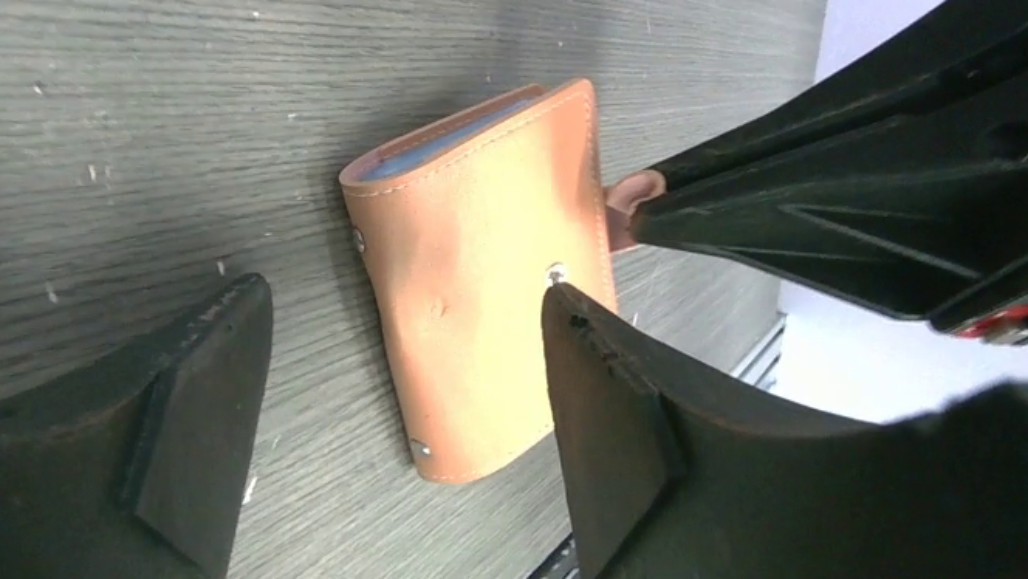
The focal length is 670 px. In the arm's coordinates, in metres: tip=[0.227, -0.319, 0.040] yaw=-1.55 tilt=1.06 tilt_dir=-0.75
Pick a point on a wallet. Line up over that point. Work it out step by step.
Wallet: pixel (476, 202)
Spot straight below the gripper: (321, 273)
Offset right in the picture ≈ 0.029 m
Offset up in the picture ≈ 0.017 m
Picture right, in the arm's axes = (cos(yaw), sin(yaw)) = (cos(-1.55), sin(-1.55)) = (0.021, -1.000)
Picture up, in the arm's axes = (-sin(yaw), cos(yaw)) = (1.000, 0.021)
Move = offset right × picture right + offset up × picture up = 0.029 × (0.021, -1.000) + 0.017 × (1.000, 0.021) = (0.018, -0.029) m
New position = tip + move = (0.227, -0.319) + (0.018, -0.029) = (0.245, -0.348) m
Distance to move = √(0.018² + (-0.029)²) = 0.034 m
Lined up before moving (within 0.02 m)? 0.034 ≥ 0.02, so no
